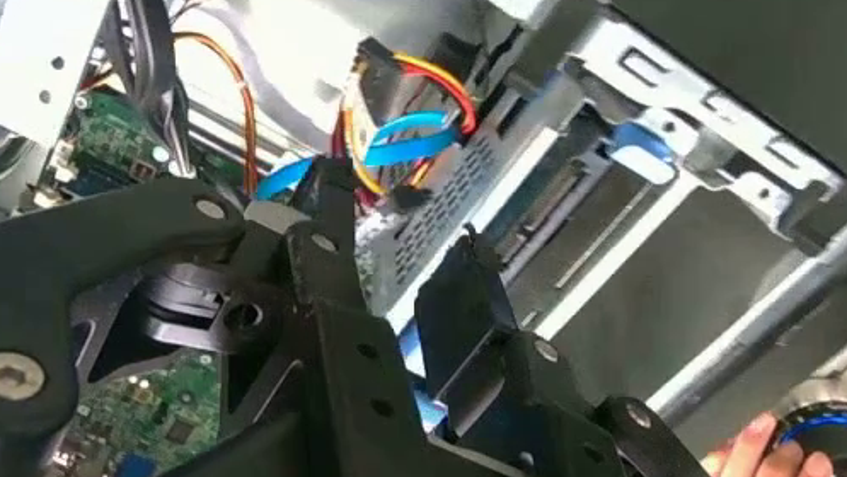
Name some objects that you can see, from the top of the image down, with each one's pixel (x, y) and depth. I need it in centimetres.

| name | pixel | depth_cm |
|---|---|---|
| metal drive bracket | [614, 51] | 15.4 |
| orange wire | [413, 65] | 21.4 |
| blue cable | [437, 120] | 25.7 |
| red and yellow wire bundle | [467, 125] | 24.6 |
| blue cable | [425, 147] | 23.8 |
| green circuit board | [115, 149] | 33.3 |
| blue cable | [288, 176] | 22.4 |
| orange wire | [251, 179] | 30.3 |
| green circuit board | [171, 416] | 42.9 |

